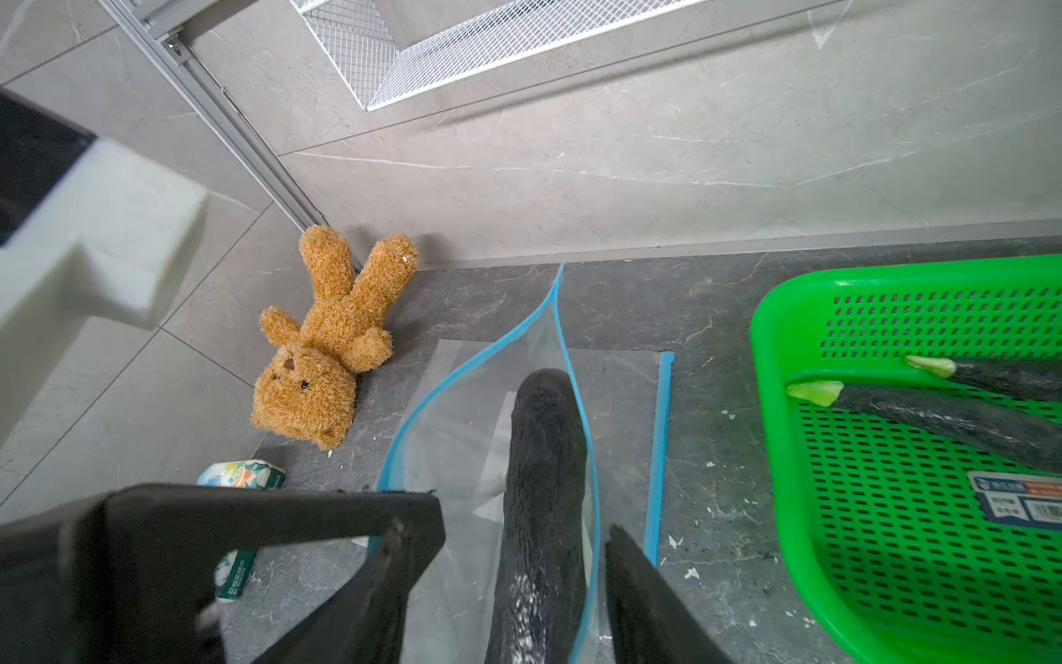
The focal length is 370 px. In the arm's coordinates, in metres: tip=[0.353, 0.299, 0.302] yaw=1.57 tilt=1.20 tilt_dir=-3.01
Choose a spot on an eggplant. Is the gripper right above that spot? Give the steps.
Eggplant: pixel (946, 420)
Going straight down, the gripper lands at: (630, 639)
Gap right in the image ≈ 0.261 m
Gap up in the image ≈ 0.117 m
Image right, in the arm's axes = (cos(yaw), sin(yaw)) = (cos(1.57), sin(1.57)) = (0.001, 1.000)
Image up, in the arm's axes = (-sin(yaw), cos(yaw)) = (-1.000, 0.001)
Move = gap right × image right + gap up × image up = 0.261 × (0.001, 1.000) + 0.117 × (-1.000, 0.001) = (-0.117, 0.261) m
Target = tip + move = (0.353, 0.299) + (-0.117, 0.261) = (0.236, 0.560) m
Distance to move = √((-0.117)² + 0.261²) = 0.286 m
Lined up (within 0.02 m)? 0.286 ≥ 0.02, so no
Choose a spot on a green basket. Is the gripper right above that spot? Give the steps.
Green basket: pixel (923, 584)
Going straight down, the gripper lands at: (630, 639)
Gap right in the image ≈ 0.205 m
Gap up in the image ≈ 0.026 m
Image right, in the arm's axes = (cos(yaw), sin(yaw)) = (cos(1.57), sin(1.57)) = (0.001, 1.000)
Image up, in the arm's axes = (-sin(yaw), cos(yaw)) = (-1.000, 0.001)
Move = gap right × image right + gap up × image up = 0.205 × (0.001, 1.000) + 0.026 × (-1.000, 0.001) = (-0.026, 0.205) m
Target = tip + move = (0.353, 0.299) + (-0.026, 0.205) = (0.327, 0.504) m
Distance to move = √((-0.026)² + 0.205²) = 0.207 m
Lined up (within 0.02 m)? 0.207 ≥ 0.02, so no
